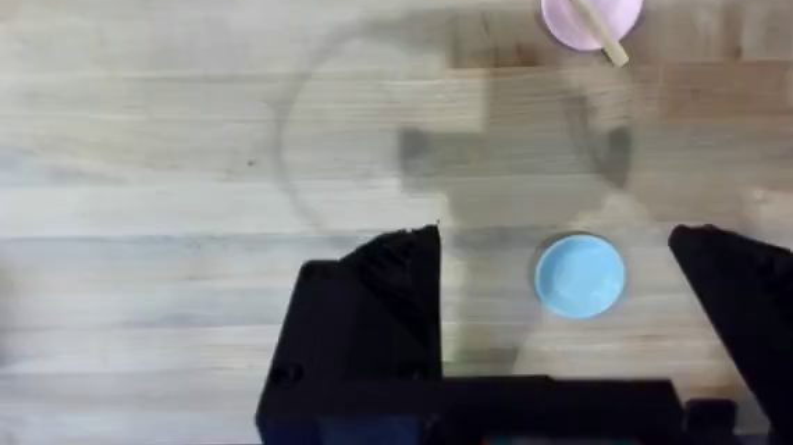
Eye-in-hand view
Prompt: What would you say the width of the light blue plate at pixel x=579, y=271 is (centimeters)? Tell me briefly.
Response: Close to 7.9 cm.

